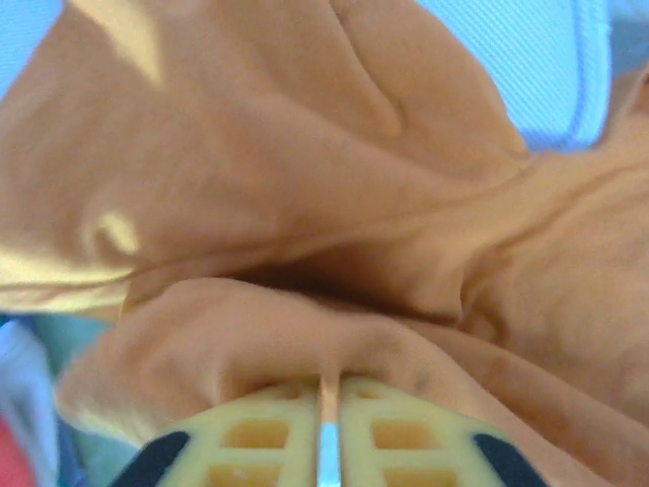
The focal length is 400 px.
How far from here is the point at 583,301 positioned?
20.9 centimetres

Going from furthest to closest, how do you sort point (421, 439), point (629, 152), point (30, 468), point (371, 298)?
point (629, 152) > point (30, 468) > point (371, 298) > point (421, 439)

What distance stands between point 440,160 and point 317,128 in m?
0.040

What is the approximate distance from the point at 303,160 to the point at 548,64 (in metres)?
0.083

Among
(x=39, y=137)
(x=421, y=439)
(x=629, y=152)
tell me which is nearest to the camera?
(x=421, y=439)

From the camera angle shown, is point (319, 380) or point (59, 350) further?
point (59, 350)

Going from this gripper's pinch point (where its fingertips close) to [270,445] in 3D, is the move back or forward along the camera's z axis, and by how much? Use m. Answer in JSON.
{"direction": "back", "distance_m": 0.026}

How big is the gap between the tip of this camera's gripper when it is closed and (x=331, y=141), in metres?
0.065

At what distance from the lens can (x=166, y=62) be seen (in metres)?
0.119

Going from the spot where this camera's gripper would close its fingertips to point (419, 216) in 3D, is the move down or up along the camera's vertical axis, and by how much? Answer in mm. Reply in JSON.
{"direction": "up", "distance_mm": 38}

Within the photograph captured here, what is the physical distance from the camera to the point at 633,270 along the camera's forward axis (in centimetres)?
20.8

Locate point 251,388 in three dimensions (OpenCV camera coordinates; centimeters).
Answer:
(-1.5, 3.0, 8.3)

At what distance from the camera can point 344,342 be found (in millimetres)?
85

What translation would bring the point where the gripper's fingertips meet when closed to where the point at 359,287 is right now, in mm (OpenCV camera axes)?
(12, -14, 49)

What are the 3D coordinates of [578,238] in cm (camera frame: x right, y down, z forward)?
(13.6, -0.2, 21.1)

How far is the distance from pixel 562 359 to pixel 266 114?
0.197m

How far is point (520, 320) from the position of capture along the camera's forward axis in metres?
0.212

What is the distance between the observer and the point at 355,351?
3.37 inches

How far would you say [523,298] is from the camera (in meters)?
0.212

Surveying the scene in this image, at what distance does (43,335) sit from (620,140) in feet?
1.030

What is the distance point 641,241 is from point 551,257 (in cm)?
4.8

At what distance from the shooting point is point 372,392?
79mm

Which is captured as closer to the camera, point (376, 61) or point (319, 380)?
point (319, 380)

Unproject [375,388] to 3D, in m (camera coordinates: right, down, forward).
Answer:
(0.010, 0.029, 0.080)

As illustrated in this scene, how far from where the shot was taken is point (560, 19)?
0.124m
